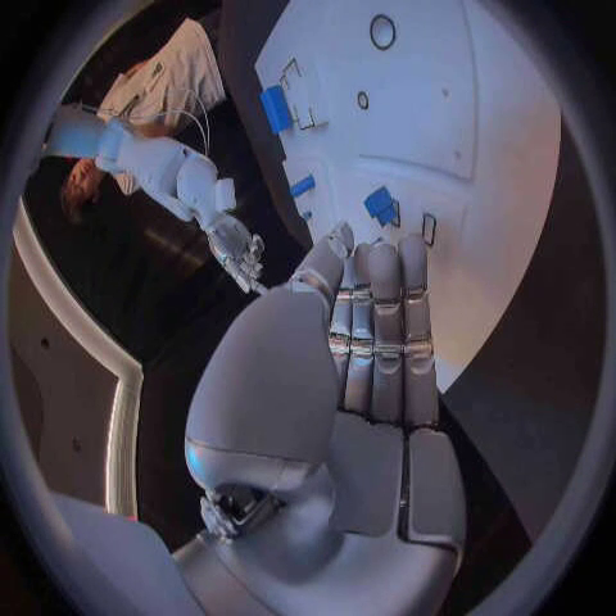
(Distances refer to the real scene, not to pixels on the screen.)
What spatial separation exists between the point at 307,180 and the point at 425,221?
165mm

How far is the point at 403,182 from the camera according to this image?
116 millimetres

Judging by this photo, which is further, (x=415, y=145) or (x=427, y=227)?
(x=427, y=227)

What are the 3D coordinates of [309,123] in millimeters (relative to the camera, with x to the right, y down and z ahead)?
(-1, -160, 146)

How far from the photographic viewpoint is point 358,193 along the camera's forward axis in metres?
0.173

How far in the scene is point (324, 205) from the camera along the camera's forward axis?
24.8cm

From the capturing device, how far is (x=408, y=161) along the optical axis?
9.8cm

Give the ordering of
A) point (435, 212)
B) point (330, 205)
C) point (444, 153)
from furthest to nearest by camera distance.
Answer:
point (330, 205) → point (435, 212) → point (444, 153)

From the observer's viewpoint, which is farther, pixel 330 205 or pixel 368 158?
pixel 330 205

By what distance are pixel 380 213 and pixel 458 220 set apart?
2.60 inches

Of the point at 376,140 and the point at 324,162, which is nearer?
the point at 376,140

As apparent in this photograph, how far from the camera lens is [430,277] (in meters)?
0.141

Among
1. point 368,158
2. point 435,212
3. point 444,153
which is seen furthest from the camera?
point 368,158

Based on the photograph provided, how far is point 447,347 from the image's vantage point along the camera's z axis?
0.158m

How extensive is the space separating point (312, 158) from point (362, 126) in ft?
0.368

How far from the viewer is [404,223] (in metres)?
0.137

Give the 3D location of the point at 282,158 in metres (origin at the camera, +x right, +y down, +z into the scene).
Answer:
(-0.056, -0.243, 0.299)

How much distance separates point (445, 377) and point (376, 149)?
22.9 cm

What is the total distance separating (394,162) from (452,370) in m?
0.194

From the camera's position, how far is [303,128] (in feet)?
0.528

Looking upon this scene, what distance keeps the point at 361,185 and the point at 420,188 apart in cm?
7.2

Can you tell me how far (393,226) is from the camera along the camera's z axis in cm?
15.2

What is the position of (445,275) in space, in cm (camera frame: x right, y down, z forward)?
(11.8, -2.3, 12.2)
